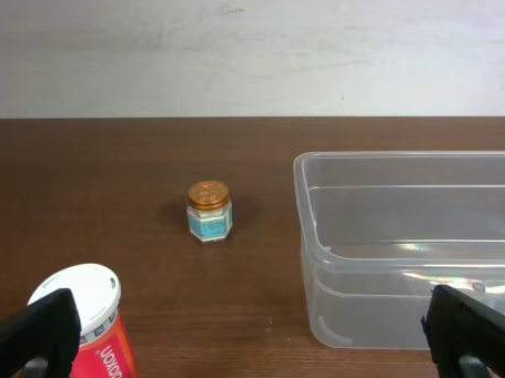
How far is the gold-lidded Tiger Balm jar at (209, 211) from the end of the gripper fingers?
0.248m.
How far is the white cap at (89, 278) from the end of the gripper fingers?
0.102m.
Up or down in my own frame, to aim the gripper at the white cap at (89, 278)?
Down.
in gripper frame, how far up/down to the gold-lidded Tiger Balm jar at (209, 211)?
Down 0.104m.
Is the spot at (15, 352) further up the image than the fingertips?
No.
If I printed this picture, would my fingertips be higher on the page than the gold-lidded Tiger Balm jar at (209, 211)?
No.
